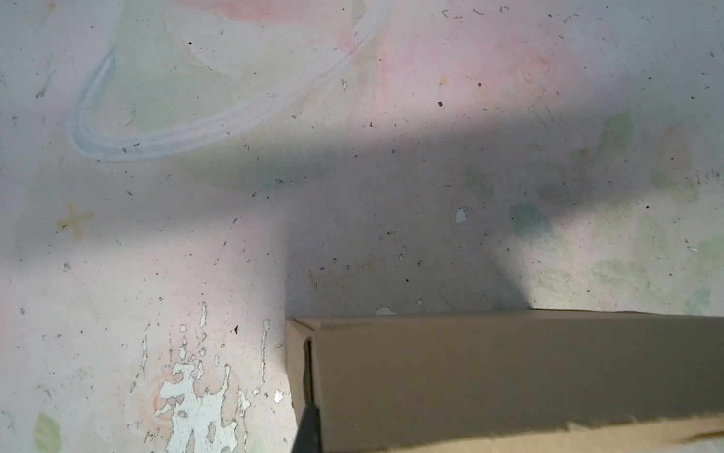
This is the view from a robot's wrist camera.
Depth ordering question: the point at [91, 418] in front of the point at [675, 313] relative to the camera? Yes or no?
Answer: Yes.
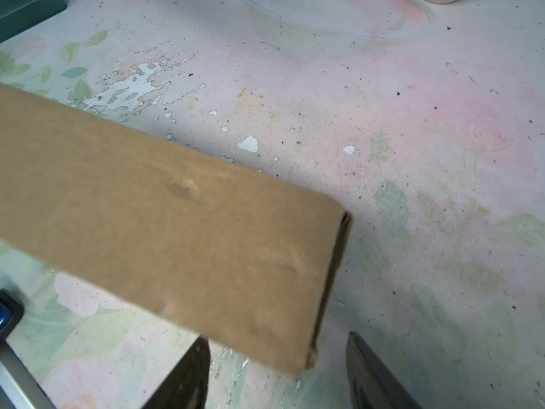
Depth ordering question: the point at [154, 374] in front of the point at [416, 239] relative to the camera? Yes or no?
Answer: Yes.
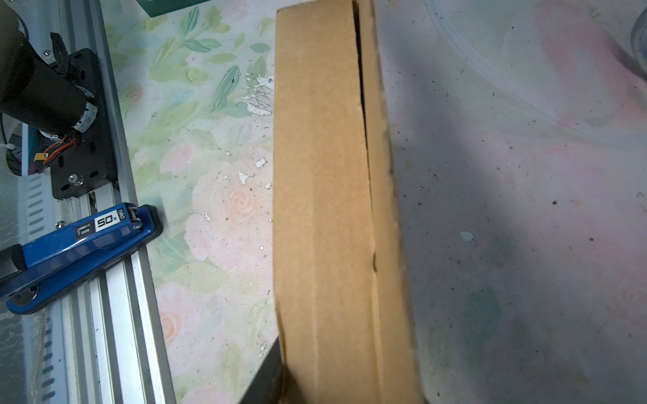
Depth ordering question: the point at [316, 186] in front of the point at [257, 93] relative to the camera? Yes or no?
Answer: Yes.
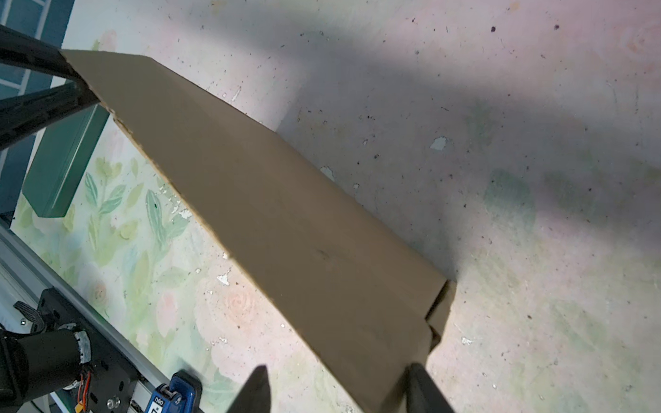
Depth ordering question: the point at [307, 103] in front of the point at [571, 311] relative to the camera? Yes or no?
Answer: No.
